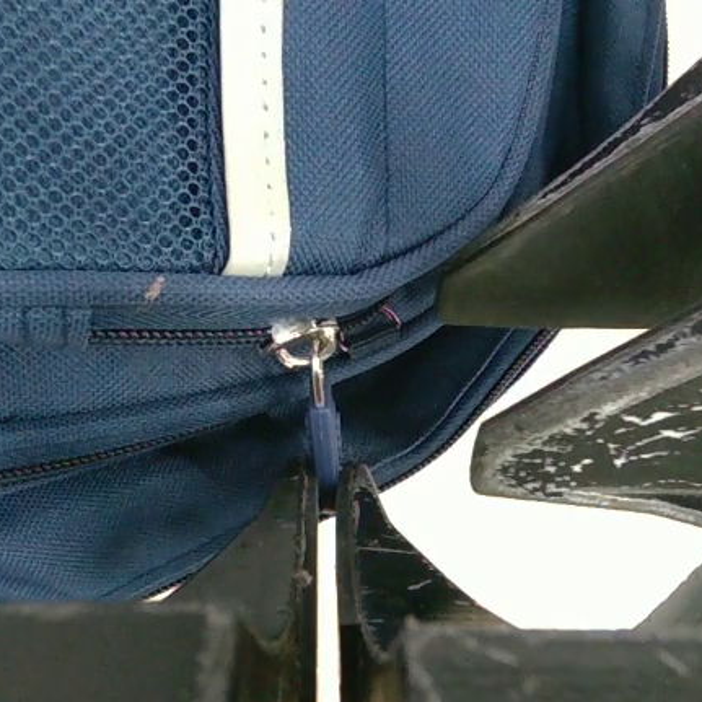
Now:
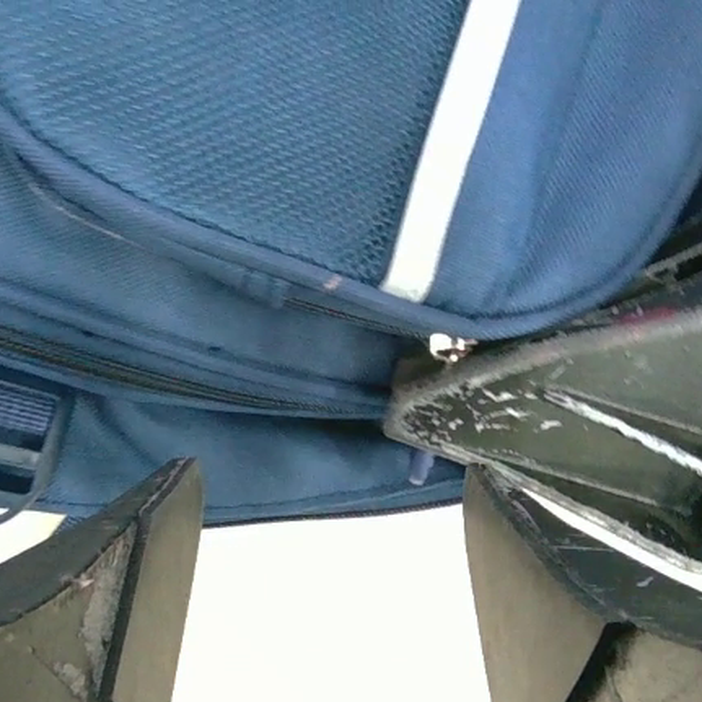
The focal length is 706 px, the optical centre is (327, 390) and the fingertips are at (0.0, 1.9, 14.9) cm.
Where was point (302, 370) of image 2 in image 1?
[143, 401]
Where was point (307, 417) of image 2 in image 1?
[161, 448]
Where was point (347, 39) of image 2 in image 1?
out of view
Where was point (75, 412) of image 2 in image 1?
out of view
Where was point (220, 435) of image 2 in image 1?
[69, 509]
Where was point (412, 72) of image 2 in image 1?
out of view
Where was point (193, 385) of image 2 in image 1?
[1, 474]
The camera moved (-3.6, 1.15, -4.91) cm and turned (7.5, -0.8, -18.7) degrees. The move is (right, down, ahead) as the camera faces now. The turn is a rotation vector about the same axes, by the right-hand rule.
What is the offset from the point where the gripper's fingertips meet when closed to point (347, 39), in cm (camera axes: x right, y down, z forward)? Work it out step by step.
Same point in image 1: out of view, so can't triangulate
Depth by eye ≈ 14.8 cm
Right of the camera = (x - centre x) · depth / focal length = (347 - 327) · 14.8 / 706 = 0.4 cm
Down from the camera = (y - centre y) · depth / focal length = (39 - 390) · 14.8 / 706 = -7.4 cm
From the fingertips = (right, down, depth) - fingertips = (0.4, -7.4, 14.8) - (0.0, 1.9, 14.9) = (0.4, -9.3, -0.1) cm
Between the fingers? no
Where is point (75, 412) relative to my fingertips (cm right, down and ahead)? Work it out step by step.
Same point in image 1: out of view, so can't triangulate
Depth by eye ≈ 17.2 cm
Right of the camera = (x - centre x) · depth / focal length = (75 - 327) · 17.2 / 706 = -6.1 cm
Down from the camera = (y - centre y) · depth / focal length = (412 - 390) · 17.2 / 706 = 0.5 cm
From the fingertips = (right, down, depth) - fingertips = (-6.1, 0.5, 17.2) - (0.0, 1.9, 14.9) = (-6.1, -1.4, 2.3) cm
Between the fingers? no
